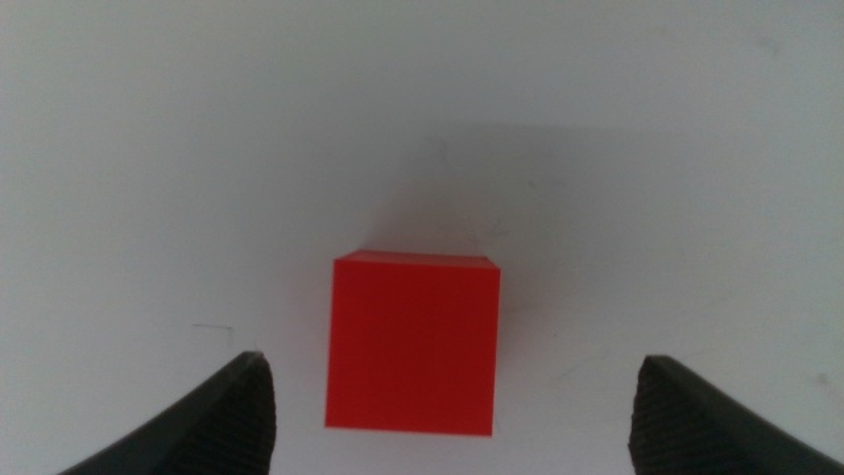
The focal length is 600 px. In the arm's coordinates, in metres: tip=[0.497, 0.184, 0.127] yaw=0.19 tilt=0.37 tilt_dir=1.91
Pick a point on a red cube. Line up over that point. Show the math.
Red cube: at (414, 305)
Going straight down, the gripper lands at: (455, 349)
Offset right in the image ≈ -0.012 m
Offset up in the image ≈ 0.012 m
Image right, in the arm's axes = (cos(yaw), sin(yaw)) = (cos(0.19), sin(0.19)) = (0.982, 0.189)
Image up, in the arm's axes = (-sin(yaw), cos(yaw)) = (-0.189, 0.982)
Move = offset right * image right + offset up * image up = -0.012 * (0.982, 0.189) + 0.012 * (-0.189, 0.982) = (-0.014, 0.010) m
New position = tip + move = (0.497, 0.184) + (-0.014, 0.010) = (0.483, 0.194) m
Distance to move = sqrt((-0.014)^2 + 0.010^2) = 0.017 m
Lined up before the move (within 0.02 m)? 0.017 < 0.02, so yes
